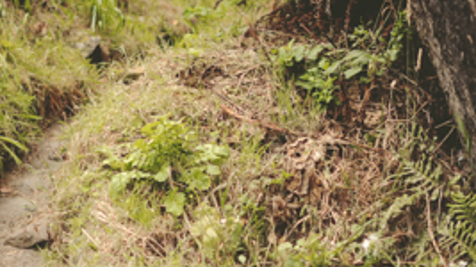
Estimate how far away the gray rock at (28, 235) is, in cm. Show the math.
Edges: (6, 244), (49, 221)
Actual size ≈ 26.2 cm
Apparent size = √((49 − 6)² + (244 − 221)²) = 49 px
Focal length ≈ 640 px
Distance from the camera = focal length × actual size / apparent size = 640 × 26.2 / 49 = 342.2 cm
